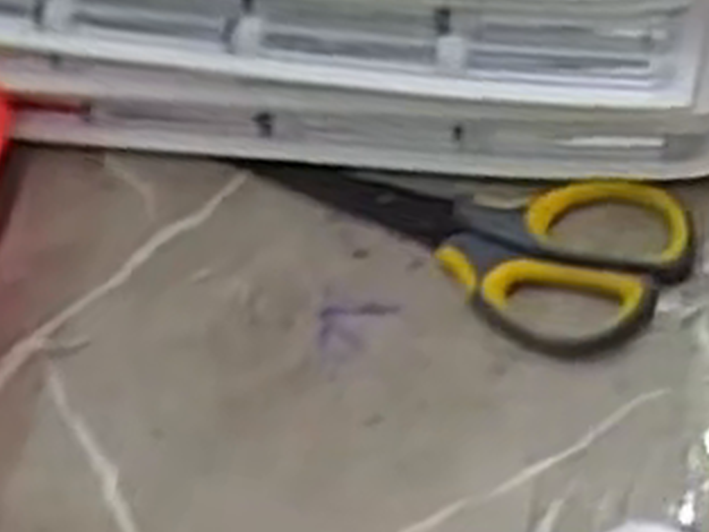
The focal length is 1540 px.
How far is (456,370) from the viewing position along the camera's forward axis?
0.457 metres

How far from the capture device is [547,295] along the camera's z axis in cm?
46.5

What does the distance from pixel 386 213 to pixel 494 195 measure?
0.035 m

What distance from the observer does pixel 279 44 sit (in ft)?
1.581

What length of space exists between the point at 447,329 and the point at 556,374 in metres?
0.038

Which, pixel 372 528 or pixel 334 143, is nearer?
pixel 372 528

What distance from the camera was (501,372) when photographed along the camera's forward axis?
1.486ft

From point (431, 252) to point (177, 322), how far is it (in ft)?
0.270

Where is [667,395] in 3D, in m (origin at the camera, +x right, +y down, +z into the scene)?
(0.091, 0.038, 0.442)

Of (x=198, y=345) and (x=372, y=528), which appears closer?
(x=372, y=528)

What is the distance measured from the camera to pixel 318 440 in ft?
1.477

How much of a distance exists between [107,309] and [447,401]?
115 mm

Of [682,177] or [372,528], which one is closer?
[372,528]

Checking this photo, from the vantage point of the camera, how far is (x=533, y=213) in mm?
478

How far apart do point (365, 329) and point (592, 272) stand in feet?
0.234

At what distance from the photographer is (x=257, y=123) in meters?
0.515

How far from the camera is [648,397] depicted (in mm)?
442

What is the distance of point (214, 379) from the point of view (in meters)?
0.470

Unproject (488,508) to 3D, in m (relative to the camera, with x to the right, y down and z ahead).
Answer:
(0.037, 0.067, 0.425)

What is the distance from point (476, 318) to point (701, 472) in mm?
83

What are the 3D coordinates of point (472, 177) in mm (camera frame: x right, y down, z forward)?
(38, -29, 496)
